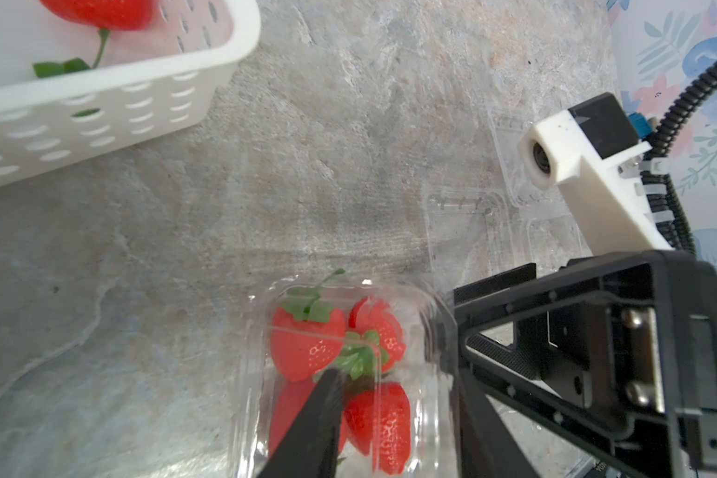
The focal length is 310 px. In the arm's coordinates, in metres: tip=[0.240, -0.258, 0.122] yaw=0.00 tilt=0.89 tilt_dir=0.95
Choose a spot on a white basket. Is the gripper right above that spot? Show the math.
White basket: at (146, 95)
Where the gripper would land: (371, 369)
Gap right in the picture ≈ -0.075 m
Gap up in the picture ≈ 0.088 m
Picture right, in the arm's axes = (cos(yaw), sin(yaw)) = (cos(0.00), sin(0.00)) = (1.000, 0.000)
Picture up, in the arm's axes = (-sin(yaw), cos(yaw)) = (0.000, 1.000)
Move = gap right × picture right + gap up × picture up = -0.075 × (1.000, 0.000) + 0.088 × (0.000, 1.000) = (-0.075, 0.088) m
Goal = tip + move = (0.240, -0.258) + (-0.075, 0.088) = (0.165, -0.170) m
Distance to move = √((-0.075)² + 0.088²) = 0.116 m
Lined up (within 0.02 m)? 0.116 ≥ 0.02, so no
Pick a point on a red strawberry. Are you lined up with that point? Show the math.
Red strawberry: at (378, 424)
Where the gripper would land: (371, 369)
Gap right in the picture ≈ 0.004 m
Gap up in the picture ≈ -0.017 m
Picture right, in the arm's axes = (cos(yaw), sin(yaw)) = (cos(0.00), sin(0.00)) = (1.000, 0.000)
Picture up, in the arm's axes = (-sin(yaw), cos(yaw)) = (0.000, 1.000)
Move = gap right × picture right + gap up × picture up = 0.004 × (1.000, 0.000) + (-0.017) × (0.000, 1.000) = (0.004, -0.017) m
Goal = tip + move = (0.240, -0.258) + (0.004, -0.017) = (0.244, -0.275) m
Distance to move = √(0.004² + (-0.017)²) = 0.017 m
Lined up (within 0.02 m)? 0.017 < 0.02, so yes
